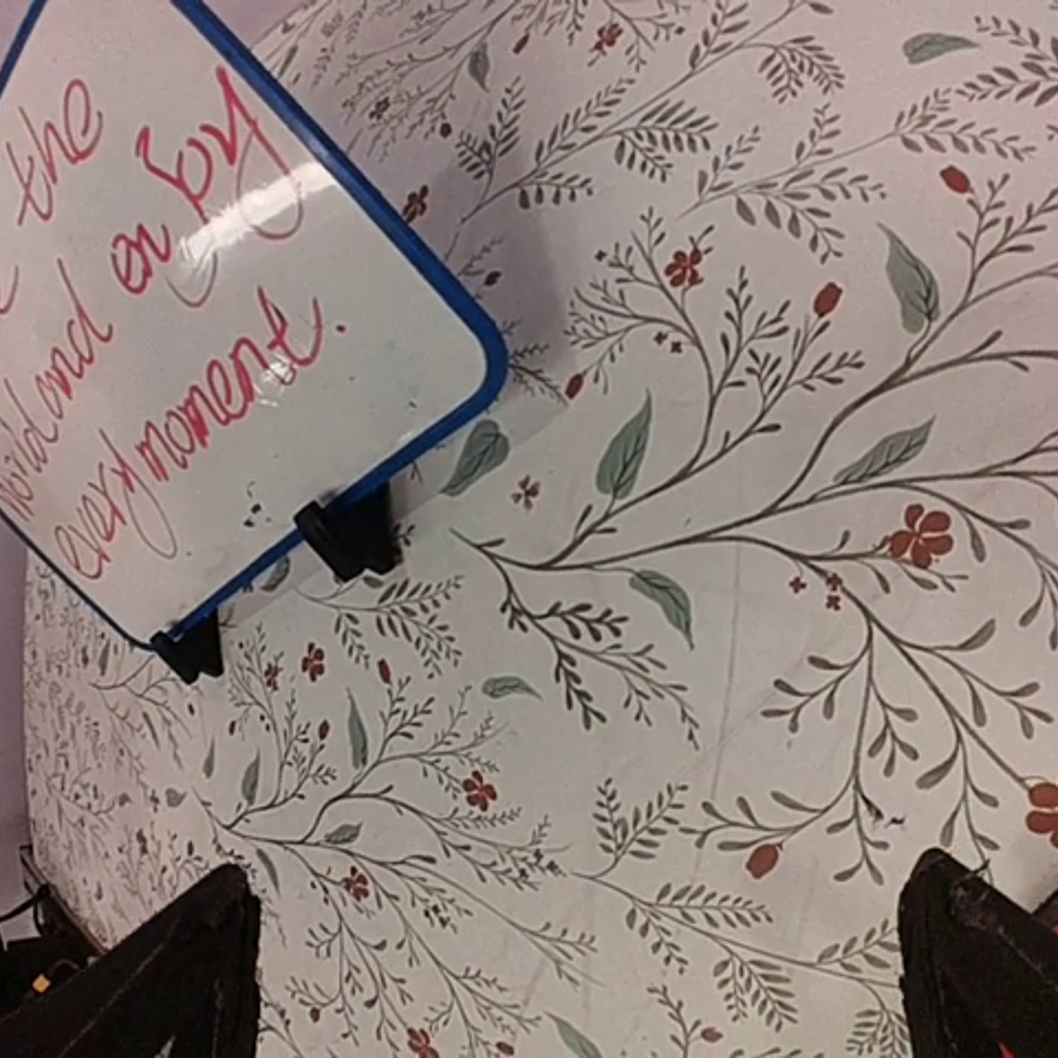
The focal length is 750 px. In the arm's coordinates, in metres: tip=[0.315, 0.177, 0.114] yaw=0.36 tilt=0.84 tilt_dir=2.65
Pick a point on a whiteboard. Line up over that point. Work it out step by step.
Whiteboard: pixel (186, 336)
Spot straight below the gripper: (823, 779)
Offset right in the image ≈ -0.177 m
Offset up in the image ≈ 0.141 m
Image right, in the arm's axes = (cos(yaw), sin(yaw)) = (cos(0.36), sin(0.36)) = (0.936, 0.352)
Image up, in the arm's axes = (-sin(yaw), cos(yaw)) = (-0.352, 0.936)
Move = offset right * image right + offset up * image up = -0.177 * (0.936, 0.352) + 0.141 * (-0.352, 0.936) = (-0.215, 0.070) m
New position = tip + move = (0.315, 0.177) + (-0.215, 0.070) = (0.100, 0.247) m
Distance to move = sqrt((-0.215)^2 + 0.070^2) = 0.226 m
Lined up to begin with (within 0.02 m)? 0.226 >= 0.02, so no
